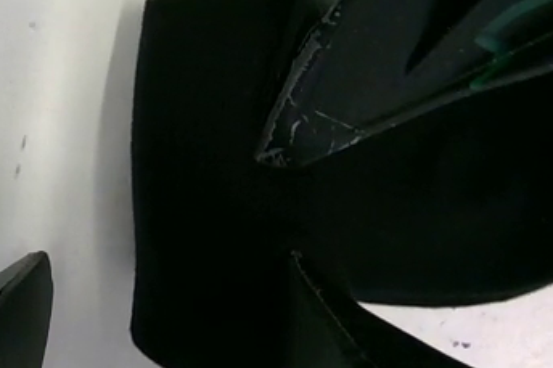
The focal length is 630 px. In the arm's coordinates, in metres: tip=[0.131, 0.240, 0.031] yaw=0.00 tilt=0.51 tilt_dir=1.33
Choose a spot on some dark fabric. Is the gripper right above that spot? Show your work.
Dark fabric: at (497, 193)
Where the gripper would land: (157, 247)
Gap right in the image ≈ 0.095 m
Gap up in the image ≈ 0.006 m
Image right, in the arm's axes = (cos(yaw), sin(yaw)) = (cos(0.00), sin(0.00)) = (1.000, 0.000)
Image up, in the arm's axes = (-sin(yaw), cos(yaw)) = (0.000, 1.000)
Move = gap right · image right + gap up · image up = 0.095 · (1.000, 0.000) + 0.006 · (0.000, 1.000) = (0.095, 0.006) m
Target = tip + move = (0.131, 0.240) + (0.095, 0.006) = (0.226, 0.246) m
Distance to move = √(0.095² + 0.006²) = 0.095 m
Lined up (within 0.02 m)? 0.095 ≥ 0.02, so no
